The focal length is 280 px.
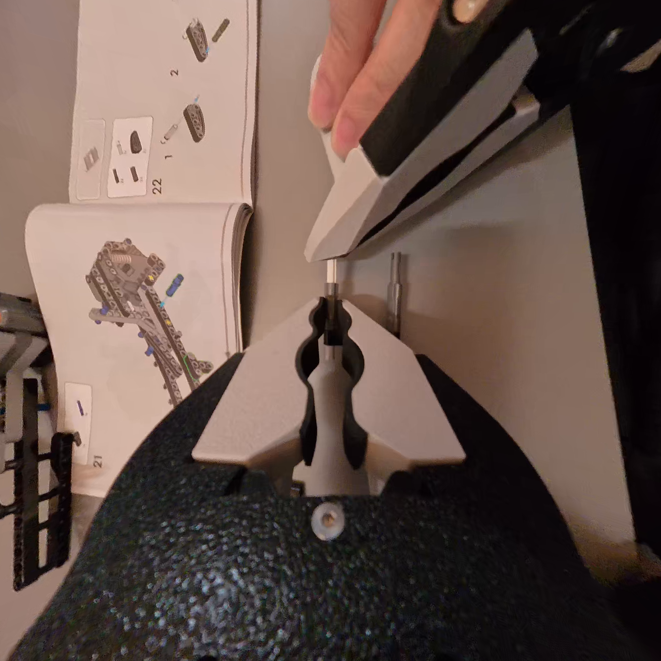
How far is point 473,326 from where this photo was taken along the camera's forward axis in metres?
0.155

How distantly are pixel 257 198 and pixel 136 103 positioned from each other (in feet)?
0.351

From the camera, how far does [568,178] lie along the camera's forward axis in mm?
150

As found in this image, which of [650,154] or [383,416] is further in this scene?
[650,154]

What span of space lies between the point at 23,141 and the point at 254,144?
0.172m

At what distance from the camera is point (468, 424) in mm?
72

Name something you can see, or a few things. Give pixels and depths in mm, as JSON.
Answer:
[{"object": "longer grey axle", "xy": [395, 286], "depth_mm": 156}, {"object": "dark sleeve", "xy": [330, 314], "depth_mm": 141}, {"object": "thin light-grey axle", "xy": [331, 275], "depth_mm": 143}, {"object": "open instruction booklet", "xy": [143, 286], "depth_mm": 160}, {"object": "table", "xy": [465, 322], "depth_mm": 156}]

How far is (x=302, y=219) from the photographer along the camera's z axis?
16.9 centimetres

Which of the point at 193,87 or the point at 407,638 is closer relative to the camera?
the point at 407,638

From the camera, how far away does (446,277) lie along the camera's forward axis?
158 mm

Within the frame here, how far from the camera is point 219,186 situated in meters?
0.171

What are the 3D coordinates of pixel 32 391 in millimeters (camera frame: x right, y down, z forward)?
(-195, 40, 181)

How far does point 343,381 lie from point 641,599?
180 mm

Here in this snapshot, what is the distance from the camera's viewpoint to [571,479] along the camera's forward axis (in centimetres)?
14.6

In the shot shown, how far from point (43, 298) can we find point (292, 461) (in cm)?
20.1

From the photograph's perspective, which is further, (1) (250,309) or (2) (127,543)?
(1) (250,309)

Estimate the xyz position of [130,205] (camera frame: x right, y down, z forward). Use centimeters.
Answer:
(-11.8, -7.4, 16.5)

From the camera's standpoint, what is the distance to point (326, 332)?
14.5 cm
